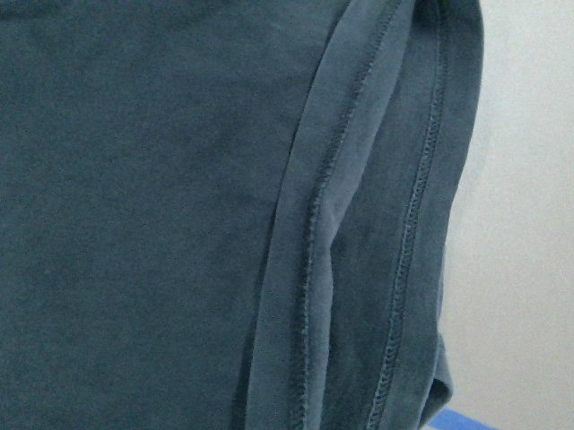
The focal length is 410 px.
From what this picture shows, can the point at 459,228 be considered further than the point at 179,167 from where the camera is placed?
Yes

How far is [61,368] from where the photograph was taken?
0.145 m

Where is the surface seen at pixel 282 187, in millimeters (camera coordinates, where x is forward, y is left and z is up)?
(176, 3, 11)

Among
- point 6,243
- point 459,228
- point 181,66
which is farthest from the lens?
point 459,228

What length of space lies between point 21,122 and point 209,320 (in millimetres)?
102

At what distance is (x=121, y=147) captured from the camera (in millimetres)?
161

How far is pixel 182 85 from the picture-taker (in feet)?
0.553

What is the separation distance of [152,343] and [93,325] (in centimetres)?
2.2

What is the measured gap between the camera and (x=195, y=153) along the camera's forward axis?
170 mm

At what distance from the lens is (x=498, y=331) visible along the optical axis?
7.63 inches

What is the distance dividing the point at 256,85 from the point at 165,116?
0.134 ft

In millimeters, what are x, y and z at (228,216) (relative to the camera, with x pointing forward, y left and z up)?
(171, 25, -1)

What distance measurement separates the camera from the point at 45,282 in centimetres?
14.7

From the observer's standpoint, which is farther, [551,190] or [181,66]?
[551,190]

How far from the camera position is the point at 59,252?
0.494 ft

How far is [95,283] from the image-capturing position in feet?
0.504

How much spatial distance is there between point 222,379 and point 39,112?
0.122m

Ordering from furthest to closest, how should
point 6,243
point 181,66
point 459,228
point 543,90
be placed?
point 543,90
point 459,228
point 181,66
point 6,243

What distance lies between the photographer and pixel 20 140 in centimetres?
15.1

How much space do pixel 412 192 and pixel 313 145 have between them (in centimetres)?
5.0

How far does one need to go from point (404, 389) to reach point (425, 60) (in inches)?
5.91

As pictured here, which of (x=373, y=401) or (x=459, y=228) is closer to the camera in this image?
(x=373, y=401)

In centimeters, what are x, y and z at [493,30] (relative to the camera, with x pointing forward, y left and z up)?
(22.1, -11.0, 9.8)
